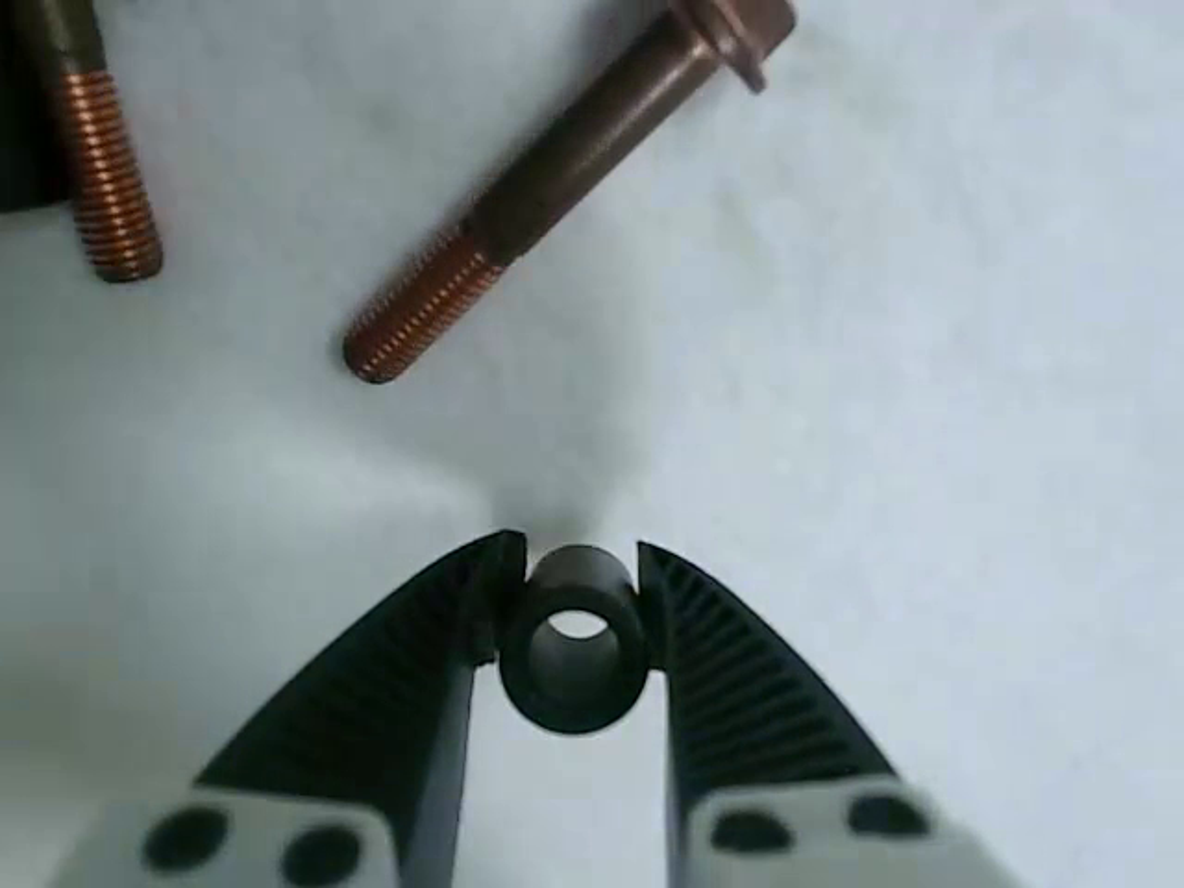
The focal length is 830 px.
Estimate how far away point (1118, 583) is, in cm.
15.1
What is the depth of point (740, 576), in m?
0.15
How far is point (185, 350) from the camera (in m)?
0.14
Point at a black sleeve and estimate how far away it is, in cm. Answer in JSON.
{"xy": [576, 642], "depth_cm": 12.7}
